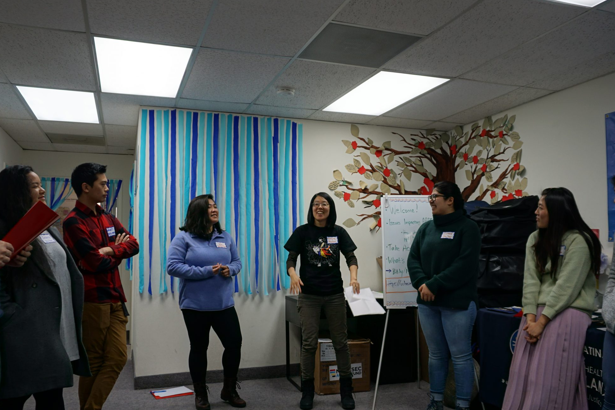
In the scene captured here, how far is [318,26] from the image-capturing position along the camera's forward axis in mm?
2805

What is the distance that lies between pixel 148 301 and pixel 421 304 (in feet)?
7.79

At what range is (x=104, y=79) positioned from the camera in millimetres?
3686

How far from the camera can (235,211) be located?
4571 millimetres

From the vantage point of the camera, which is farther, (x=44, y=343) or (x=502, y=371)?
(x=502, y=371)

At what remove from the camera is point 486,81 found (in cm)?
369

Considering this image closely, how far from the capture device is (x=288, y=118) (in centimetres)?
481

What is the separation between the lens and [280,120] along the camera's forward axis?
188 inches

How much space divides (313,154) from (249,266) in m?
1.24

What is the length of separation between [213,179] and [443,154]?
239cm

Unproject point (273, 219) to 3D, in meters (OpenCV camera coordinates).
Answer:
(-0.31, 0.13, 4.65)

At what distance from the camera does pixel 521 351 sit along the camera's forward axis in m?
2.65

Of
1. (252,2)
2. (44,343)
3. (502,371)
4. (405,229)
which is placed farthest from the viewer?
(405,229)

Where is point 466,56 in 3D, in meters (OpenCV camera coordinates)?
(1.03, -0.97, 3.20)

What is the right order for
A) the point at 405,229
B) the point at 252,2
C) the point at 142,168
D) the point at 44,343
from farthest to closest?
the point at 142,168
the point at 405,229
the point at 252,2
the point at 44,343

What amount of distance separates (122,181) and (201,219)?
376 cm

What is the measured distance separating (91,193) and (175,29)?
41.0 inches

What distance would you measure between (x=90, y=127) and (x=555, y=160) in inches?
177

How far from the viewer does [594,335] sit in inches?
100

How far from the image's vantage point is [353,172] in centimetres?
492

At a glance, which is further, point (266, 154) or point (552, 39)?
point (266, 154)

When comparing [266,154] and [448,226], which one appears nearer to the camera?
[448,226]

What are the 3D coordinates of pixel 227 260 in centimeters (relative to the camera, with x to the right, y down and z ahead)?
(-58, 41, 362)
